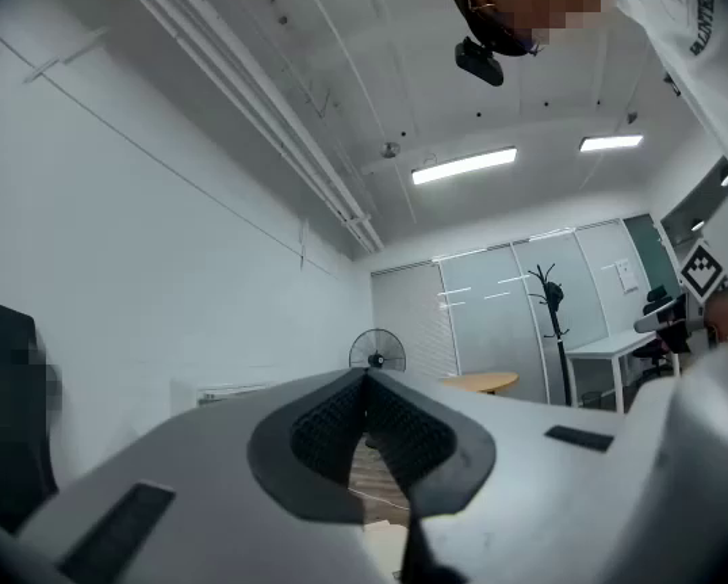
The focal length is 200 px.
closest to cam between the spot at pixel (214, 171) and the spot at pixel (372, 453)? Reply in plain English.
It looks like the spot at pixel (214, 171) is nearer.
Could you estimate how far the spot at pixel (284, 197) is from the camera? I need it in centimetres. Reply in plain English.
193 cm.
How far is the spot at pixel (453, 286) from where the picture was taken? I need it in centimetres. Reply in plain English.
Depth: 274 cm.
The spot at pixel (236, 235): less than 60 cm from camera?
no
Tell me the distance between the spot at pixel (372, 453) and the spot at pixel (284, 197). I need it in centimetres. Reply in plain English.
That's roughly 295 cm.
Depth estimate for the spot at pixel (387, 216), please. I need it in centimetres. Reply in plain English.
Depth: 336 cm.
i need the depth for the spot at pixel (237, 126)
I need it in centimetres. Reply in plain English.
I'd say 132 cm.
